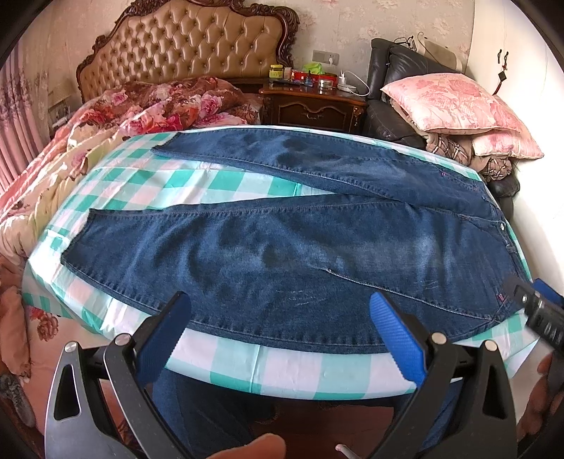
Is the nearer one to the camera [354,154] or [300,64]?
[354,154]

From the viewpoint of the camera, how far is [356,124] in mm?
1051

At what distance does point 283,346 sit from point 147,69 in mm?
1978

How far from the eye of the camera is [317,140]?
49.3cm

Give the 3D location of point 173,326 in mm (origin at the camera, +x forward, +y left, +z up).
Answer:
(85, 49, -43)

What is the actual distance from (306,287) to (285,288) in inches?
0.96

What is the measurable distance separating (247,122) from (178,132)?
474mm

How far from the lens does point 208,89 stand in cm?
98.9

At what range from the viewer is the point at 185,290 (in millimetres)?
243

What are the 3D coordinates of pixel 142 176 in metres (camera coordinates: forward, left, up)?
(0.425, 0.325, 0.133)

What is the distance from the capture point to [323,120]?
1.05 m

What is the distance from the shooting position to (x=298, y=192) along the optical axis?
369mm

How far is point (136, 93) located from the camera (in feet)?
3.52

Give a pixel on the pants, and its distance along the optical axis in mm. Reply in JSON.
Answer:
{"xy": [282, 255], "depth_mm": 274}

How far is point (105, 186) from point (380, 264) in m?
0.60

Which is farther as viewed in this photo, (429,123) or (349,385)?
(429,123)

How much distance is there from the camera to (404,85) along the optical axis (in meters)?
0.73

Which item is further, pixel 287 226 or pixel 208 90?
pixel 208 90
